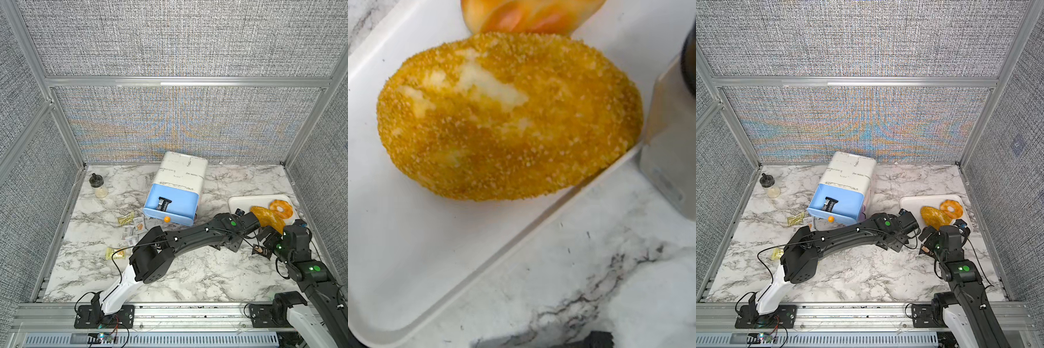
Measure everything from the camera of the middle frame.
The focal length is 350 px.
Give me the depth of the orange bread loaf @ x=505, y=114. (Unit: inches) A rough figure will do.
I'd say 7 inches.
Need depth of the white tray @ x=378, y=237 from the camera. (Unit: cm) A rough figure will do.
24 centimeters or so.
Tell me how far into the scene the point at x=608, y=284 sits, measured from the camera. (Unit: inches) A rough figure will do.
8 inches.
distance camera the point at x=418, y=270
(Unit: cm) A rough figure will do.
About 22 centimeters from the camera.
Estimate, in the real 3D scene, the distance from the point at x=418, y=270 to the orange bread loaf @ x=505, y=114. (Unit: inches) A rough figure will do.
5 inches
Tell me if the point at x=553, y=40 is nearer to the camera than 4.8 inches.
Nope
